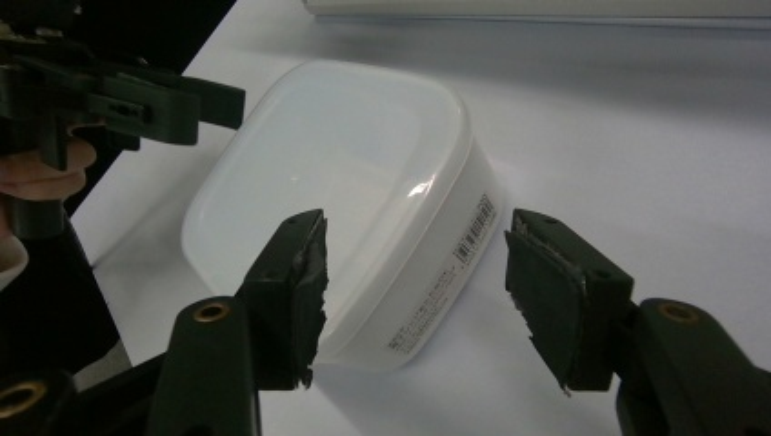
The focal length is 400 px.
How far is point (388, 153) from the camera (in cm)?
13.9
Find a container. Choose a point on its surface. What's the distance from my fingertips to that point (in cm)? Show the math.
Where the fingertips would meet: pixel (416, 240), depth ≈ 11.2 cm
Container: pixel (351, 146), depth ≈ 15.0 cm
Ahead = object depth − fingertip depth = 15.0 − 11.2 = 3.8 cm
Right of the fingertips ≈ -2.1 cm
Down from the fingertips ≈ -3.4 cm
Total distance = √(ahead² + right² + down²) = √(3.8² + (-2.1)² + (-3.4)²) = 5.5 cm
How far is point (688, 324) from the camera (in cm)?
6.3
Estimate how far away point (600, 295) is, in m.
0.068
